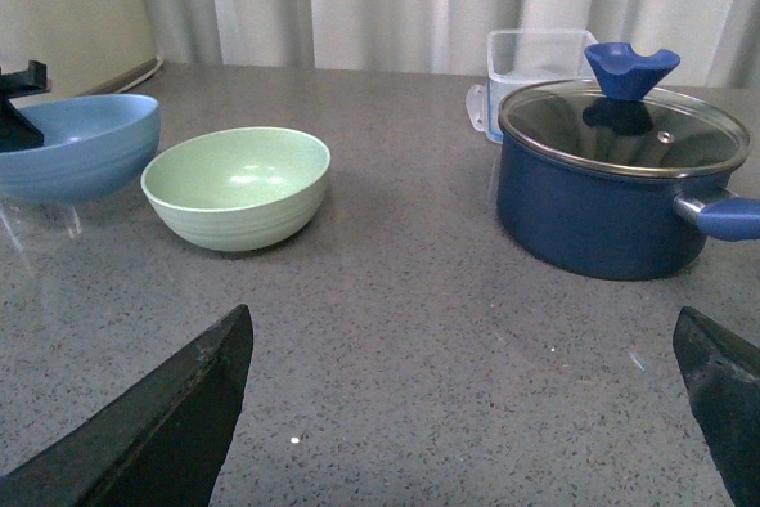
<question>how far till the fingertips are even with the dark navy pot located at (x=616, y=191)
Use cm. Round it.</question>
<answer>Estimated 20 cm.</answer>
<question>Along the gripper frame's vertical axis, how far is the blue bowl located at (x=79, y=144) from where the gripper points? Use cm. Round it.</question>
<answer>In gripper coordinates, the vertical correction needed to align with the blue bowl located at (x=79, y=144) is 7 cm down.</answer>
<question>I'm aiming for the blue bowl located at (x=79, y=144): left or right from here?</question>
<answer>Left, judging by the image.</answer>
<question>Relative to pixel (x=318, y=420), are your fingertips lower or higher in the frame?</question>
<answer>The fingertips are higher in the frame.</answer>
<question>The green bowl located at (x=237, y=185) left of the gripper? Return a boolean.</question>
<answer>true</answer>
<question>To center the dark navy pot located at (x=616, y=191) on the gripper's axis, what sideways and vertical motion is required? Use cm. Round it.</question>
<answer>It's 12 cm right and 8 cm down.</answer>
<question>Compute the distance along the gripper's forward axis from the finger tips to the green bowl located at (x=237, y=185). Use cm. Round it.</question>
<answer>I'd say 31 cm.</answer>
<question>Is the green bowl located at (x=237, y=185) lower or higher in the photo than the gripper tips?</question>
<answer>In the photo, the green bowl located at (x=237, y=185) appears higher than the gripper tips.</answer>
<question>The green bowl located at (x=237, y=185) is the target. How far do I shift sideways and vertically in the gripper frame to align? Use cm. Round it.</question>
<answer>Move the gripper 16 cm left and 14 cm down.</answer>
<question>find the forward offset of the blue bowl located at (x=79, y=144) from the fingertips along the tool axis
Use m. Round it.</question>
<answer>Close to 0.25 m.</answer>
